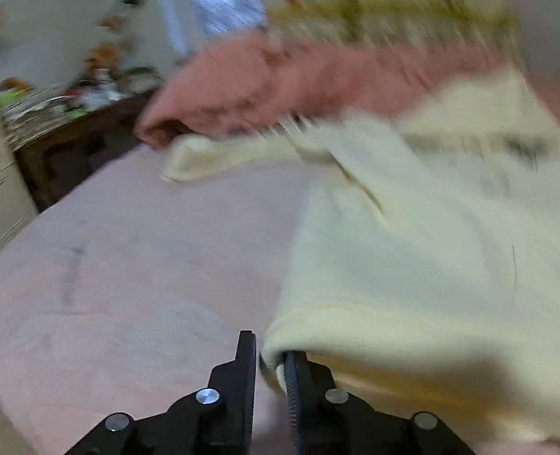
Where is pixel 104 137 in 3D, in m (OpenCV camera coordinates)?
(-0.994, -0.552, 1.426)

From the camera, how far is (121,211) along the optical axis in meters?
0.429

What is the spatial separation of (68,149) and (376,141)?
5.312 feet

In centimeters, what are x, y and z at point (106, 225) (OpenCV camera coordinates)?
(-26.3, -1.0, 39.3)

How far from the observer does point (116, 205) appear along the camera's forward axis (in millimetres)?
461

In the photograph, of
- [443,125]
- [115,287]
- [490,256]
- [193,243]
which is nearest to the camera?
[490,256]

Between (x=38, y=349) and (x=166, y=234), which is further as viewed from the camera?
(x=166, y=234)

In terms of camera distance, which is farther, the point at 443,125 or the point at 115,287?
the point at 443,125

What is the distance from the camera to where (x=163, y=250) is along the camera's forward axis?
11.70 inches

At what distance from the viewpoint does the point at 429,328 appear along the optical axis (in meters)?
0.100

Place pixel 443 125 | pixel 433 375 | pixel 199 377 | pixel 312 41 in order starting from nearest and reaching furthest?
pixel 433 375 → pixel 199 377 → pixel 443 125 → pixel 312 41

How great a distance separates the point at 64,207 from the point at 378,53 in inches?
35.73

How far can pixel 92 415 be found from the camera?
133 millimetres

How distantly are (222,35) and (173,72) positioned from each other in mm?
357

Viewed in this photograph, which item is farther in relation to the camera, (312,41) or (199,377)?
(312,41)

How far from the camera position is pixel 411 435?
2.20 inches

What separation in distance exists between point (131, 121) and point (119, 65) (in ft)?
1.314

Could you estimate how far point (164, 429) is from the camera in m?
0.056

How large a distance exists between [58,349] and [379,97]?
2.403ft

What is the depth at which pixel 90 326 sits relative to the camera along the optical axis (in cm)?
20.7

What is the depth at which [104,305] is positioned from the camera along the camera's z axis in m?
0.229

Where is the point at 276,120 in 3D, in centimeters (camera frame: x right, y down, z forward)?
(-0.6, -26.0, 68.2)

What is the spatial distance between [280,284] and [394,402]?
132 mm
